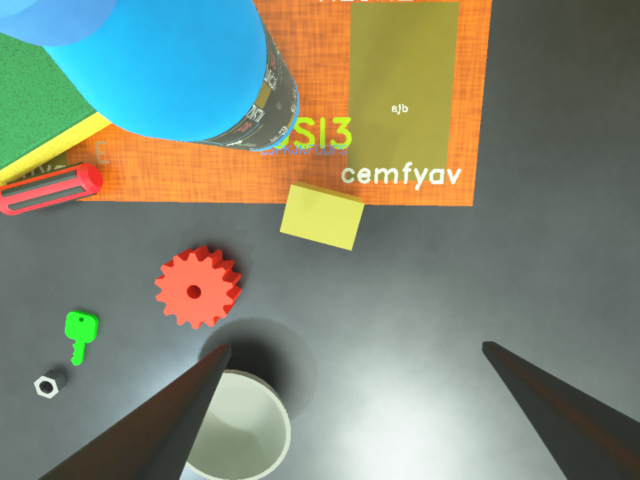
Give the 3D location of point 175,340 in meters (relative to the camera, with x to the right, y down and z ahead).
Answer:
(-0.103, 0.071, 0.261)

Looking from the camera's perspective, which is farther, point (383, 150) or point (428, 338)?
point (428, 338)

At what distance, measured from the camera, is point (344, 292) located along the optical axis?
24.8 centimetres

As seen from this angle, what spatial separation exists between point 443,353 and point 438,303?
0.037m

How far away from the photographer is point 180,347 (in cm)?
26.2

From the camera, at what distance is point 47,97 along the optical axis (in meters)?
0.200

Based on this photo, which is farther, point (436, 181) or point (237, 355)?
point (237, 355)

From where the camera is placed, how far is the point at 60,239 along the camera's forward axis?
0.818 ft

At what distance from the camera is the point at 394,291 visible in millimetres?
246

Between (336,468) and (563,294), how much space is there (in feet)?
0.669

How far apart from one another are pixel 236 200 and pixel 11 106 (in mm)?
130

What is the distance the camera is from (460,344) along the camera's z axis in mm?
251

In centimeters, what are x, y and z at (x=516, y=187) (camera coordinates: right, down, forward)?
(12.2, -3.3, 22.8)

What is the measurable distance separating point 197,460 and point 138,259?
0.145 meters

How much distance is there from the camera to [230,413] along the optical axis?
26.6 centimetres

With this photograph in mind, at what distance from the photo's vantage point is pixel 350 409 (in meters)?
0.266

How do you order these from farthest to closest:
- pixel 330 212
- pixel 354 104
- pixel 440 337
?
pixel 440 337 → pixel 354 104 → pixel 330 212
